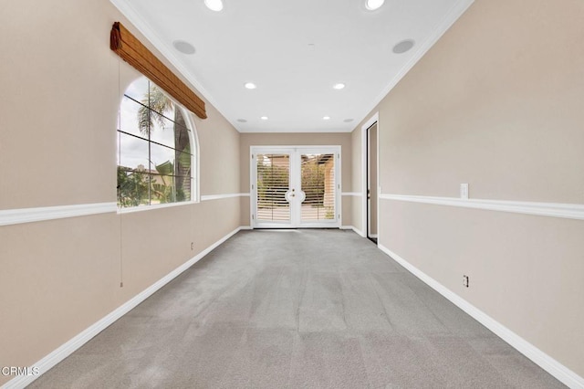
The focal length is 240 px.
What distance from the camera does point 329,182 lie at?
612cm

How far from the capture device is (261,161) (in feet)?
20.0

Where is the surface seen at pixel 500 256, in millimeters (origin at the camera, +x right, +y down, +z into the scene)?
(1385, 409, 1618)

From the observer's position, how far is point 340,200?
239 inches

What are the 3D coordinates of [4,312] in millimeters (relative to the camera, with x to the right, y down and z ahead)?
(-1353, 555, 1145)

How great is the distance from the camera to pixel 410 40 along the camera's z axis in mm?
2375

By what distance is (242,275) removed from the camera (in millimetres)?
2773

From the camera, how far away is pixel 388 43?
2.41 meters

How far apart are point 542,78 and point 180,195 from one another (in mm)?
3353

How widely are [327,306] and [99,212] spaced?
1.85m

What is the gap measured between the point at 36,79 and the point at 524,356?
3125 mm

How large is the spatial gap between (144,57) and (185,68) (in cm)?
84

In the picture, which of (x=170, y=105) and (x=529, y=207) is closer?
(x=529, y=207)

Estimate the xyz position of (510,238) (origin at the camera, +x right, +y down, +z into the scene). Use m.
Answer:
(1.39, 0.28, 1.55)

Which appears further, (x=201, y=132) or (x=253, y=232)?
(x=253, y=232)

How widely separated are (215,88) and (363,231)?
3.79m

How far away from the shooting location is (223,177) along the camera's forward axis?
4609mm

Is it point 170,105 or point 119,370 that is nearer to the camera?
point 119,370

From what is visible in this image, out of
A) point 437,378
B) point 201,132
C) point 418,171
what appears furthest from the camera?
point 201,132

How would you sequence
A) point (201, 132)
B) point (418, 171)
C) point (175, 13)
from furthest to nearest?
point (201, 132) → point (418, 171) → point (175, 13)

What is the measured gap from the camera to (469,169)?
189 centimetres

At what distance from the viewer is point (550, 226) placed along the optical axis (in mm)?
1304

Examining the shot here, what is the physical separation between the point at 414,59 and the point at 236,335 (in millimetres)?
3144
